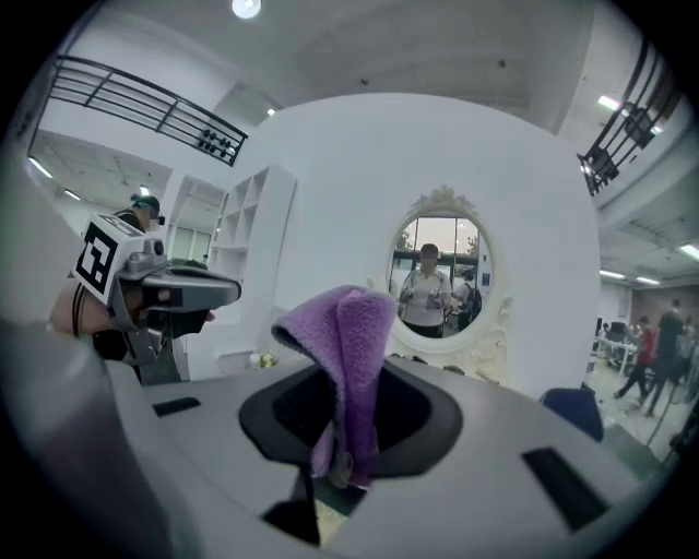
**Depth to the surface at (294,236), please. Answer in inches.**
About 44.5 in from the camera.

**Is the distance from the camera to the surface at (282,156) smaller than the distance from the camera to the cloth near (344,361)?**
no

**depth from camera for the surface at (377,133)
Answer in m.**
Maybe 0.904 m.

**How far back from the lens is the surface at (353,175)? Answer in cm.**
Approximately 93.8 cm.

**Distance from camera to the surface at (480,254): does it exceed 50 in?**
no

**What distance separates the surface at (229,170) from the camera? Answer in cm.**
The camera is 250.3 cm from the surface at (229,170).

